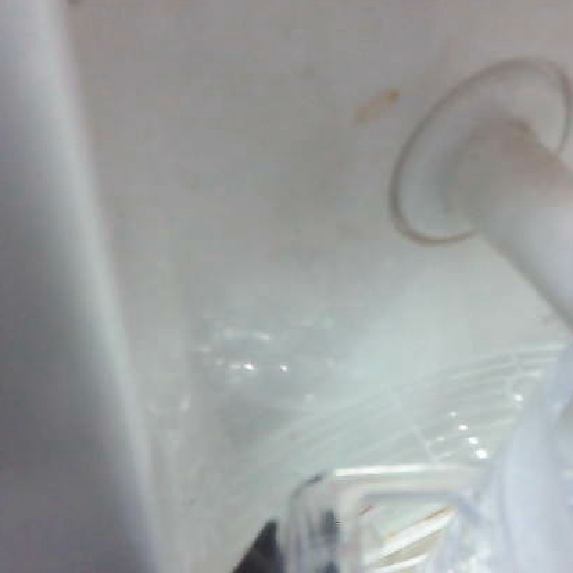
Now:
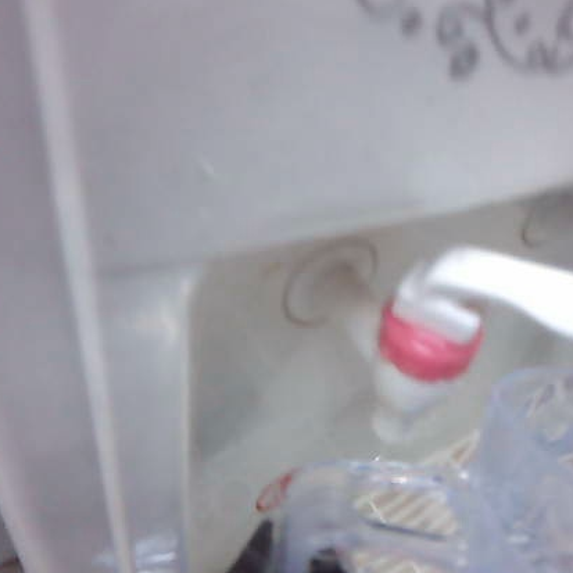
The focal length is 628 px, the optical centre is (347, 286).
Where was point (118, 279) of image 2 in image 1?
moved
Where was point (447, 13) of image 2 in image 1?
out of view
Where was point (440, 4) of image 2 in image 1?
out of view
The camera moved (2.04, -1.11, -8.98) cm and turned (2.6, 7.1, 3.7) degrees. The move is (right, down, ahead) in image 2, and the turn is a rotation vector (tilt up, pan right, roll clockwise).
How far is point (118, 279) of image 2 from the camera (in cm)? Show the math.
Match in image 1: it moved, so can't triangulate
Estimated depth ≈ 9.4 cm
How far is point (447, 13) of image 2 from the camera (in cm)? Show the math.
Match in image 1: out of view, so can't triangulate
Estimated depth ≈ 9.4 cm
